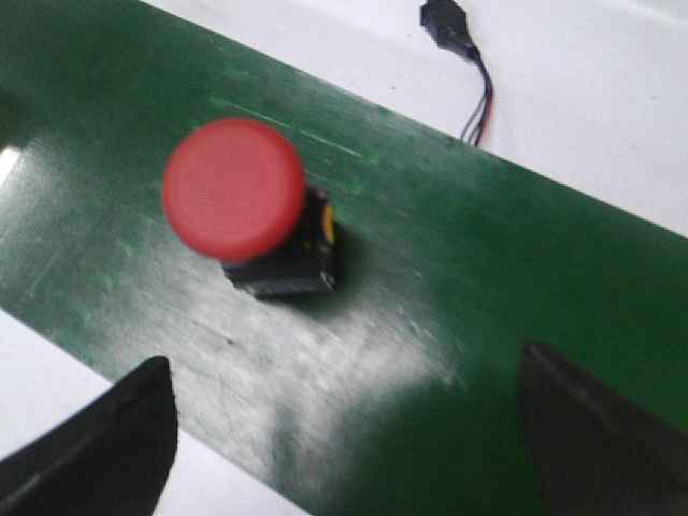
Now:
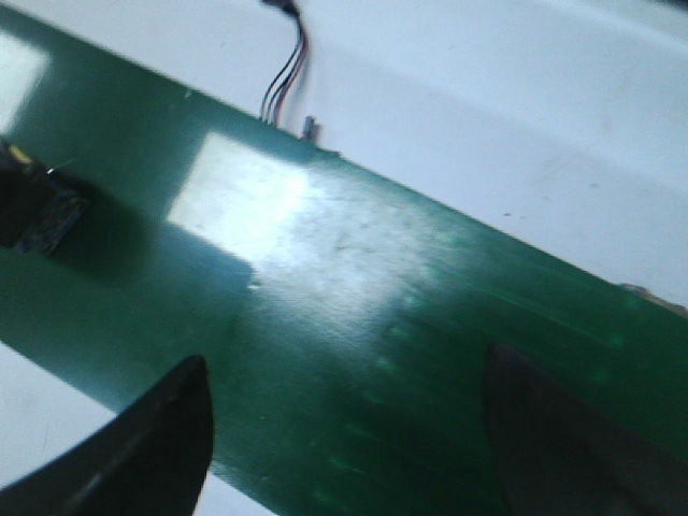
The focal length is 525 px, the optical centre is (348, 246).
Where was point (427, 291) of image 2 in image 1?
out of view
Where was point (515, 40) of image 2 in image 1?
out of view
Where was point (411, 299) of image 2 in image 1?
out of view
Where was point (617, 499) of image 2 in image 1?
on the gripper
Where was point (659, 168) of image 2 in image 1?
out of view
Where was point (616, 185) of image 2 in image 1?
out of view
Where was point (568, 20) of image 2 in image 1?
out of view
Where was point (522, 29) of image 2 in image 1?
out of view
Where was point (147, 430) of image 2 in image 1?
on the gripper
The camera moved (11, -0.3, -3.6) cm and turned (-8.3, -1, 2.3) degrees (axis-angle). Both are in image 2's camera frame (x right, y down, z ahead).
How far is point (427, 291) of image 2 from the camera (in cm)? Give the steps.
Match in image 1: out of view, so can't triangulate
Depth by eye ≈ 21.0 cm
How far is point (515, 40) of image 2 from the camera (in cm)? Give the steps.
Match in image 1: out of view, so can't triangulate
Depth by eye ≈ 29.0 cm
